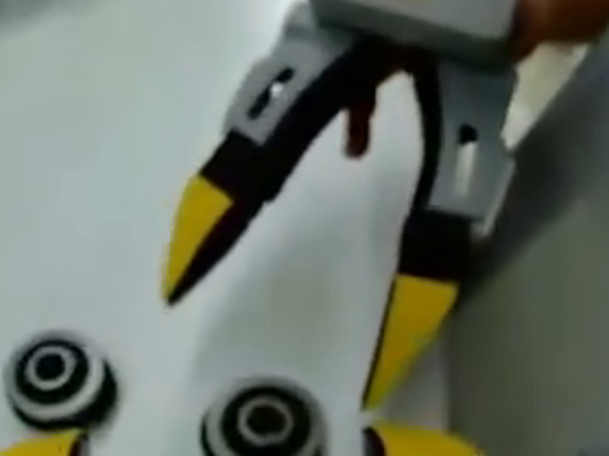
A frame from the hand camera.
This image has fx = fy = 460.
Estimate the real-world distance between point (153, 44) and point (160, 249). Give it in cm. -> 31.3 centimeters
Estimate the real-world distance between point (540, 426) and point (186, 206). Give it in cm. -> 18.7 centimeters
Estimate the real-world distance between point (138, 116) and point (77, 350). Give it in cm. -> 22.2 centimeters
How far is point (540, 426) from where the picture was taken? Give it in cm. -> 18.4 centimeters
What distance separates point (186, 206) from the camera? Give it in cm. -> 16.9 centimeters
Which has more distance from the camera: point (160, 249) or point (138, 116)? -> point (138, 116)
